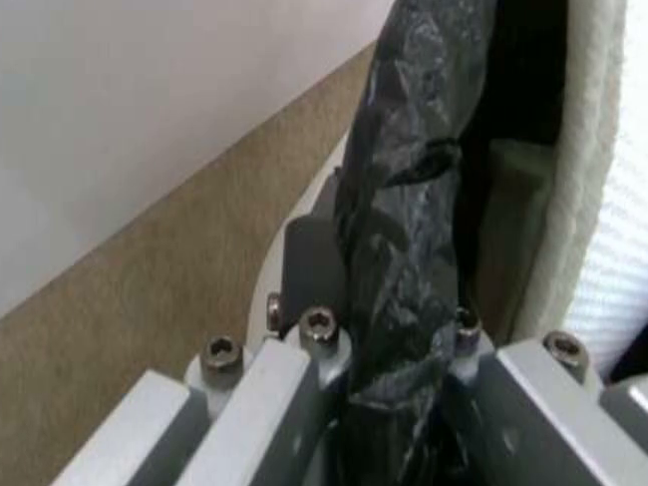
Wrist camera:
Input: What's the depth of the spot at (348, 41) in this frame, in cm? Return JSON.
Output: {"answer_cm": 50.7}
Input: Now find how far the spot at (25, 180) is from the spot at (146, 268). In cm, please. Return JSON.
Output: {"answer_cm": 12.0}
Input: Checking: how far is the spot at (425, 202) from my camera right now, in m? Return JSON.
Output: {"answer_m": 0.097}
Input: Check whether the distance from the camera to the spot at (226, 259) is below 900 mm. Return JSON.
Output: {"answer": true}
